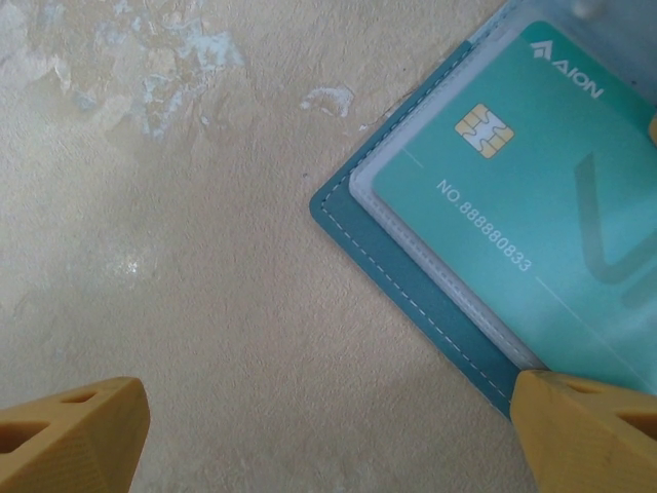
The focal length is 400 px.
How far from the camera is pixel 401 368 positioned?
105 millimetres

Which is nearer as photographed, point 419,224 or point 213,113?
point 419,224

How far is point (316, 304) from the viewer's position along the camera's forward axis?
0.112 meters

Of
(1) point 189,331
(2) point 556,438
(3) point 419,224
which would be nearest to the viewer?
(2) point 556,438

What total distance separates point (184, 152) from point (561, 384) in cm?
11.9

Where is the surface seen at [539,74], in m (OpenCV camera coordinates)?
(0.049, -0.039, 0.091)

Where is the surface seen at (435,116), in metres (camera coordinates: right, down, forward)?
(0.028, -0.031, 0.099)

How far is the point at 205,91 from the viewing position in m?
0.126

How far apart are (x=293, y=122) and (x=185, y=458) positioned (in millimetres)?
107

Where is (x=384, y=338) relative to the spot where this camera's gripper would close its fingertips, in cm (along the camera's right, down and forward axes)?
(1.5, -0.9, 1.2)

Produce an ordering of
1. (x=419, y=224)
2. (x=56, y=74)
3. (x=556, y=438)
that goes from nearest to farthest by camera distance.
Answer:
(x=556, y=438)
(x=419, y=224)
(x=56, y=74)

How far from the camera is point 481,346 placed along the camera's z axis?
0.097 m

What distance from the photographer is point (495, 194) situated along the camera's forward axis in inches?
3.64

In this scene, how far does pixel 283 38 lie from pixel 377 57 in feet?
0.097

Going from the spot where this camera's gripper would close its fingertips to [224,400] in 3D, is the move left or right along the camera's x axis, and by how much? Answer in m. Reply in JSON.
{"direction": "left", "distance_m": 0.031}

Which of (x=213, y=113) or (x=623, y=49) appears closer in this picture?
(x=623, y=49)

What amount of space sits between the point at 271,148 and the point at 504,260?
2.78 inches

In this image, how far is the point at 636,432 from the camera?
0.203 ft

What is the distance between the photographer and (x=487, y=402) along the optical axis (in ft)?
0.322

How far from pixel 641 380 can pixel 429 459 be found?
5.1 centimetres

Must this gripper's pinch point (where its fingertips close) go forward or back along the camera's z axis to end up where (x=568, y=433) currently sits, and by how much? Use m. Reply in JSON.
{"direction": "back", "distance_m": 0.020}

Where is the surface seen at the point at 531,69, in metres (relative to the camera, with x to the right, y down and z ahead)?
(0.048, -0.040, 0.091)

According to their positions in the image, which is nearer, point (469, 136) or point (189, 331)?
point (469, 136)

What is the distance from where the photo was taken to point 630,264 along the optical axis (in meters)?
0.085

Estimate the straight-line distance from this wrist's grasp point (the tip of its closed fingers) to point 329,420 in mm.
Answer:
21

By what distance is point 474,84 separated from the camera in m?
0.095

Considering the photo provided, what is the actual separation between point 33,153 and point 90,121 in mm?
28
